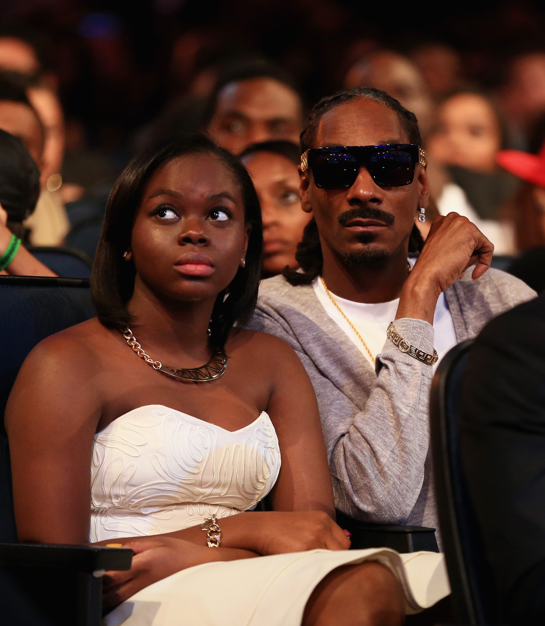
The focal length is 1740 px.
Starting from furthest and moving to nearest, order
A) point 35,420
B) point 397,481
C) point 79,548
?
1. point 397,481
2. point 35,420
3. point 79,548

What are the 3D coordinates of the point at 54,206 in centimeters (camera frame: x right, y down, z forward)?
(-91, -44, 729)

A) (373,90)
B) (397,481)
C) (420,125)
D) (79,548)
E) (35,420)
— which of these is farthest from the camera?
(420,125)

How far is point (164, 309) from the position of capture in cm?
374

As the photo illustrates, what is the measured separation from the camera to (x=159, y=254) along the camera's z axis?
3.58 meters

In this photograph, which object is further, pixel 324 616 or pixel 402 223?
pixel 402 223

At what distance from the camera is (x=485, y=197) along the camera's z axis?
9.26 m

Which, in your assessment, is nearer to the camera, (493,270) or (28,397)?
(28,397)

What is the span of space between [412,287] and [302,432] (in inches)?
24.5

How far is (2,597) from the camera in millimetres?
2361

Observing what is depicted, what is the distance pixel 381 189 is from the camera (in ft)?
14.2

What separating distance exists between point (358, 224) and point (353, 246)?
76 millimetres

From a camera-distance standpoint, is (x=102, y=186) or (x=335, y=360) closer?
(x=335, y=360)

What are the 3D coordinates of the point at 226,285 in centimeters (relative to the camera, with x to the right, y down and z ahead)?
(-10, -6, 377)

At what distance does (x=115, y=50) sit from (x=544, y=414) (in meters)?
13.3

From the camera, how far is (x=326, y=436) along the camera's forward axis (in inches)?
159

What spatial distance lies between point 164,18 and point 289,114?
325 inches

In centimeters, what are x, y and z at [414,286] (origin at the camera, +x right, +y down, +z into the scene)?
(34, -6, 421)

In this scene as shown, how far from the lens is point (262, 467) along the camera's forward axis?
357cm

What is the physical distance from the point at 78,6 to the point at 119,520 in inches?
493

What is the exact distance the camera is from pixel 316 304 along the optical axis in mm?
4566

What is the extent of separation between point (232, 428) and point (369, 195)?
3.09 feet

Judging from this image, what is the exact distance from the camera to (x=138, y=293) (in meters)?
3.75
